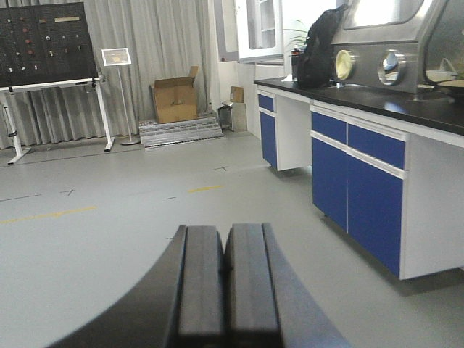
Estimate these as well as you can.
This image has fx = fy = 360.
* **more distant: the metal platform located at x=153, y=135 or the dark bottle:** the metal platform
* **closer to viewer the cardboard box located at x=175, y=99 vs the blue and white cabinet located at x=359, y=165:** the blue and white cabinet
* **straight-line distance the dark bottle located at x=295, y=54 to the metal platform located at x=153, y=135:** 224.5 cm
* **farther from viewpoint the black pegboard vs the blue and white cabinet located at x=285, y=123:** the black pegboard
